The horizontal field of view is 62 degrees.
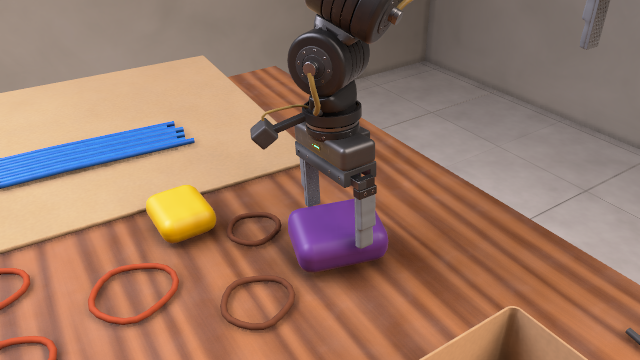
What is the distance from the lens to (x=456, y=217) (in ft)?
2.538

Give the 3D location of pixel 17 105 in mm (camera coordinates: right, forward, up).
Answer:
(-643, 1126, 158)

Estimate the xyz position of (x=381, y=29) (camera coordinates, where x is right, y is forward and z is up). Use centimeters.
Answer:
(6.2, 53.6, 15.2)

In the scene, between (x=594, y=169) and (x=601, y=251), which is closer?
(x=601, y=251)

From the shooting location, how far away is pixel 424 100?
9.542 ft

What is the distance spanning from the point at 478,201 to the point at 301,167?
28.7cm

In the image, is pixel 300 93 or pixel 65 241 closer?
pixel 65 241

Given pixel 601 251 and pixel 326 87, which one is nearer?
pixel 326 87

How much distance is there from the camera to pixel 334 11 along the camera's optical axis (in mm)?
524

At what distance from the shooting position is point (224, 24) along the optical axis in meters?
2.578

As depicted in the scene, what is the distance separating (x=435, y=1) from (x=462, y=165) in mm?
1338

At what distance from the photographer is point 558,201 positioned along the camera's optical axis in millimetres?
2076

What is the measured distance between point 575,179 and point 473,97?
879mm

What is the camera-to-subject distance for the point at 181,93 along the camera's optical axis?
116.2 centimetres

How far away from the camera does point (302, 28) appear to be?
2.826 m

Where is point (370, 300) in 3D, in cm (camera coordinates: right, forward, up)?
(6.1, 63.7, -14.5)

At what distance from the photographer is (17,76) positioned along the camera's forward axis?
218.9 cm

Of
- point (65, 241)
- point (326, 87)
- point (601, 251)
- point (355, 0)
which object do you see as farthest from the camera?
point (601, 251)

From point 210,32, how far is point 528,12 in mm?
1592

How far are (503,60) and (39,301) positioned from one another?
108.02 inches

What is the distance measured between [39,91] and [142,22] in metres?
1.289

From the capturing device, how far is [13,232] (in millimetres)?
752

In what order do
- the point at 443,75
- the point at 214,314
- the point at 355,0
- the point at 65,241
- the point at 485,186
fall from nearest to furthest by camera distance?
the point at 355,0, the point at 214,314, the point at 65,241, the point at 485,186, the point at 443,75
